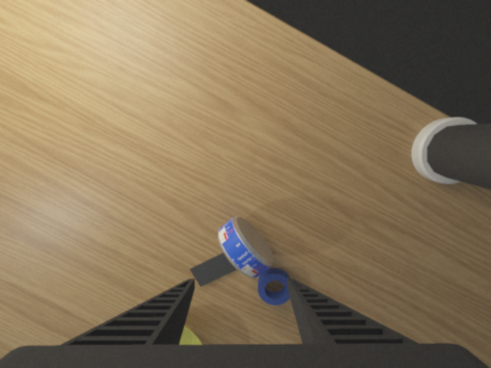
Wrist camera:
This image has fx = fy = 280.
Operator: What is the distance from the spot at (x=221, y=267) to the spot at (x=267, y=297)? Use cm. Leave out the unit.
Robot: 8.5
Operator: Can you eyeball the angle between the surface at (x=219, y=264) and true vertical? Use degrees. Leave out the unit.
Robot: 90
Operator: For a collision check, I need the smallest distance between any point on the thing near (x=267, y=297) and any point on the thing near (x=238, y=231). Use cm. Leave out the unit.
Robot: 2.5
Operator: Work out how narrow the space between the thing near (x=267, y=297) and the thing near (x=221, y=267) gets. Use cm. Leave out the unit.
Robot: 2.9
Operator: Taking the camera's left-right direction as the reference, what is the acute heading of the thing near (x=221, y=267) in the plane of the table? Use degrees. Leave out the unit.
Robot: 28
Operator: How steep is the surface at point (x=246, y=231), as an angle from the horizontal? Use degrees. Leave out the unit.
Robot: 90
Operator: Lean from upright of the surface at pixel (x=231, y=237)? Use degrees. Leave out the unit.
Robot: 44
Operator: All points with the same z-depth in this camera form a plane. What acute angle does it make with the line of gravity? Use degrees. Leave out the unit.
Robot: 78
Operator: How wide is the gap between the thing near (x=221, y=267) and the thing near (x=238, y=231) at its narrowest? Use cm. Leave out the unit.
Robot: 1.0
